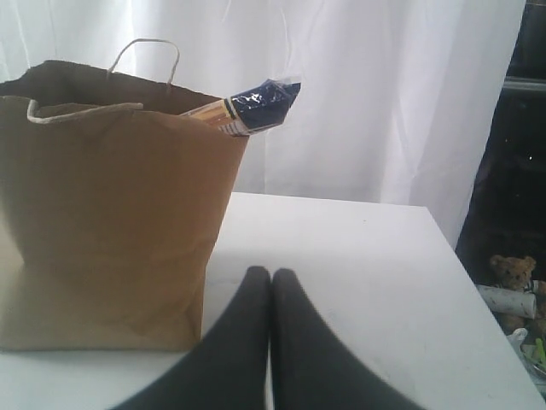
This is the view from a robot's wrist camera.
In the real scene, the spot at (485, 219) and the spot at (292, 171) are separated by one hundred fifty-three centimetres, point to point.
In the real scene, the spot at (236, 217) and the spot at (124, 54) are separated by thirty-six centimetres, point to point.
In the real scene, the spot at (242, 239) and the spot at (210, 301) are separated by fourteen centimetres, point to point.
